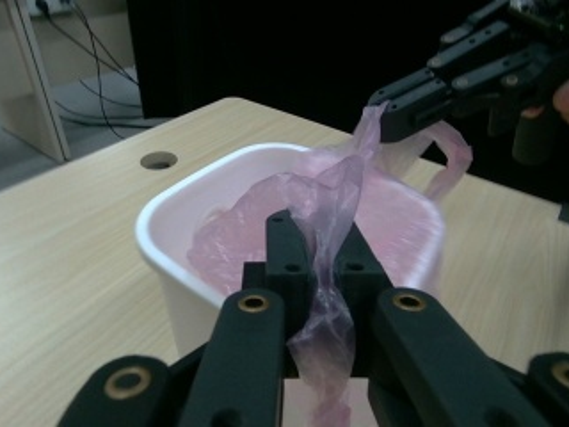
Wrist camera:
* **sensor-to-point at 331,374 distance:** 80 mm
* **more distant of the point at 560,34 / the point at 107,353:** the point at 107,353
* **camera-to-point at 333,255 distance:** 89 mm
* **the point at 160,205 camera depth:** 187 mm
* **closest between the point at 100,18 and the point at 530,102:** the point at 530,102
